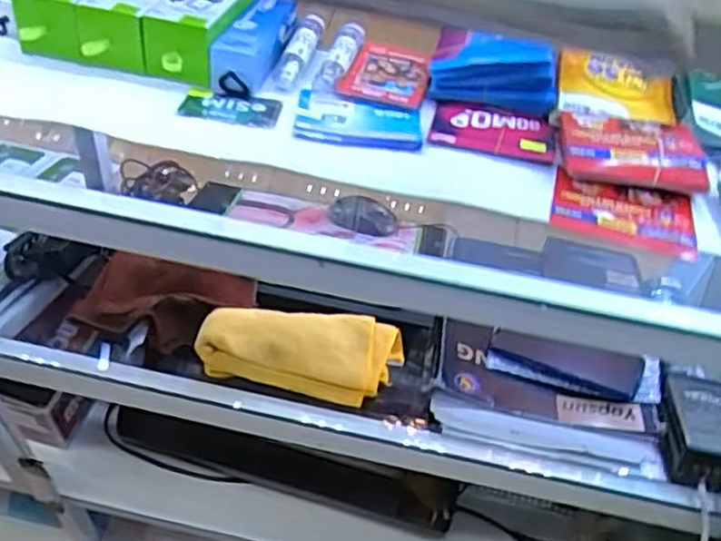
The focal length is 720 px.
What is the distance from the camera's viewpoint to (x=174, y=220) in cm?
49.4

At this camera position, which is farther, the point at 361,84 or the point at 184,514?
the point at 184,514

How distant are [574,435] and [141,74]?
1.734 ft

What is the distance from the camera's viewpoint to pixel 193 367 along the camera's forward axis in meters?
0.715

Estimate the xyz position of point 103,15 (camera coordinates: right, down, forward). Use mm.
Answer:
(-224, -222, 630)

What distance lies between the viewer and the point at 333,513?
873mm

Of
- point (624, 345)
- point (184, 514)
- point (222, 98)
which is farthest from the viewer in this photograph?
point (184, 514)

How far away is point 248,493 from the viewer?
2.898 feet

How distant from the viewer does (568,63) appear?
26.75 inches

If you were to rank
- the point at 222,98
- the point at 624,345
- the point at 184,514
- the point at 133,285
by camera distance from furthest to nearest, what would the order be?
the point at 184,514, the point at 133,285, the point at 222,98, the point at 624,345

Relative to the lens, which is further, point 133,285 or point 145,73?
point 133,285

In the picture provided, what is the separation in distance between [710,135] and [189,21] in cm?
46.9

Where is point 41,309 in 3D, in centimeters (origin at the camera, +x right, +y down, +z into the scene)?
(-35.0, 4.2, 79.4)

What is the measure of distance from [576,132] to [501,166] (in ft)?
0.239

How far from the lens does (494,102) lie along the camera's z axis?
68.0cm

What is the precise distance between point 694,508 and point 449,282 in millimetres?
358

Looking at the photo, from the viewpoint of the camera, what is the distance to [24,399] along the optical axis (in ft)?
2.665

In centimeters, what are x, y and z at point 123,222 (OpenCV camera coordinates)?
(-16.1, -3.3, 49.4)

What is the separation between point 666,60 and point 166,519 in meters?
0.773

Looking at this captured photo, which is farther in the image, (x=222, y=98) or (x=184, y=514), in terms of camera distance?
(x=184, y=514)

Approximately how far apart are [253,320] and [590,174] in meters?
0.353

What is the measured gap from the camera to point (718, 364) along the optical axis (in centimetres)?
48.9

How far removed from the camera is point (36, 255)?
2.546 feet
